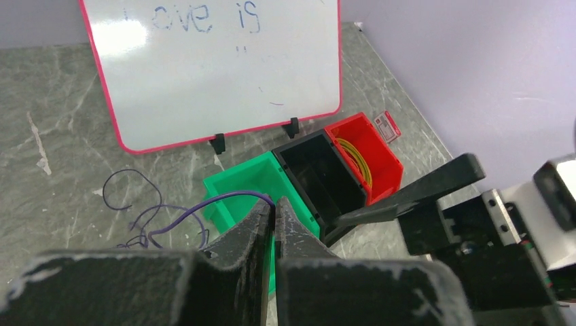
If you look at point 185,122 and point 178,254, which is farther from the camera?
point 185,122

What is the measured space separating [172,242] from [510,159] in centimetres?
80.7

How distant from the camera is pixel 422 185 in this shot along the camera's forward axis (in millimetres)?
240

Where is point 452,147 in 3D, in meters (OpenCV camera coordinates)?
(0.475, -0.052, 0.841)

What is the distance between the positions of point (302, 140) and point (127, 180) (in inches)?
10.89

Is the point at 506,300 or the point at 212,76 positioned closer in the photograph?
the point at 506,300

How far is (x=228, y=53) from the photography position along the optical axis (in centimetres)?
47.0

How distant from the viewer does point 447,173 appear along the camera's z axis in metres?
0.229

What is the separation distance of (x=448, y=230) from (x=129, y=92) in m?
0.427

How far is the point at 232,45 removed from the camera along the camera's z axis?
1.541 ft

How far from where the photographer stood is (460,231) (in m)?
0.244

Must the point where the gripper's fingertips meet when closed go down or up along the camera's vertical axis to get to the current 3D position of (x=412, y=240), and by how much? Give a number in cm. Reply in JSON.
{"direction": "down", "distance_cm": 5.2}

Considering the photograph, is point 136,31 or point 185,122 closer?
point 136,31

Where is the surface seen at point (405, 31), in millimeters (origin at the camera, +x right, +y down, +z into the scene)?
(340, -383, 836)

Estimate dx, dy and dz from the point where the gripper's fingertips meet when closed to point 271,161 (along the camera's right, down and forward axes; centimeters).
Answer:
(-1.8, -2.2, 30.6)

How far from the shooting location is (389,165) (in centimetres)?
58.7

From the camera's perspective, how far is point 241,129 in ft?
1.685

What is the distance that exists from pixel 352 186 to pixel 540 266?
32.5cm

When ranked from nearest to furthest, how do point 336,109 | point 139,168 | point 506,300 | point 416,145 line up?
1. point 506,300
2. point 139,168
3. point 336,109
4. point 416,145

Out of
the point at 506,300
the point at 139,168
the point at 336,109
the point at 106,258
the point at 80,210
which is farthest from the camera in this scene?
the point at 336,109

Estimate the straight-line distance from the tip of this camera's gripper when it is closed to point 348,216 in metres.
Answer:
0.119

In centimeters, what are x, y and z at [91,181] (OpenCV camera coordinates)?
(-27.6, 2.4, 41.0)

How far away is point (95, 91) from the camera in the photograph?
0.469 metres

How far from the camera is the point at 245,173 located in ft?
1.464

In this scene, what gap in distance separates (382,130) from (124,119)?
0.544 meters

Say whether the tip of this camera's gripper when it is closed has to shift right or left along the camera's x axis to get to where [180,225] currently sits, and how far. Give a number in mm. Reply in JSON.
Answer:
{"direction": "left", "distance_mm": 152}

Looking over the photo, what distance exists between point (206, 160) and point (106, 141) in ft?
0.491
